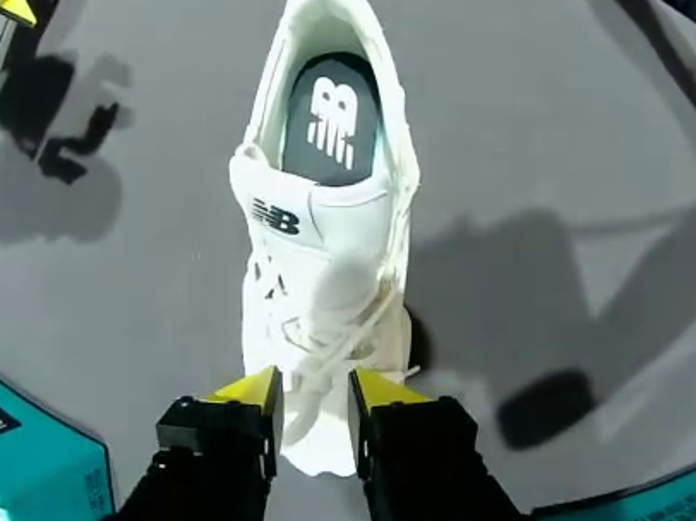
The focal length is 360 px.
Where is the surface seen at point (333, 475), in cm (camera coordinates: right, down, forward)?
(-1.0, 16.8, 24.8)

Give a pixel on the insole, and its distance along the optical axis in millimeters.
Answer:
[331,122], 214 millimeters

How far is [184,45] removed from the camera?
266 millimetres

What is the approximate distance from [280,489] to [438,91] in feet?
1.121

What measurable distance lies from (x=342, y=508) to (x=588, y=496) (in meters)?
0.241

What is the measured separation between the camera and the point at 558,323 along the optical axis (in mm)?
249

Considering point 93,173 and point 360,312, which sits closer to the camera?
point 360,312

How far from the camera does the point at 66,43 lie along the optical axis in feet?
0.890

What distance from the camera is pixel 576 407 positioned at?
24.5 centimetres

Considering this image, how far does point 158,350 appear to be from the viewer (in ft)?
0.838

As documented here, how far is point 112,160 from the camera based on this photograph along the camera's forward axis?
10.37 inches

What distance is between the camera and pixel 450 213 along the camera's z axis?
0.255m

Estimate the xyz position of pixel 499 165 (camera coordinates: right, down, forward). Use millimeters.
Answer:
(117, -71, 255)

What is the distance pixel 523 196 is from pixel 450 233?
6.9cm

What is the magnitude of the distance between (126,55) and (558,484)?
1.895 feet

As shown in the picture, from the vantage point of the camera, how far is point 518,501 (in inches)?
9.53

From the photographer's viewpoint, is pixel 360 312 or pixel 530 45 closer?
pixel 360 312
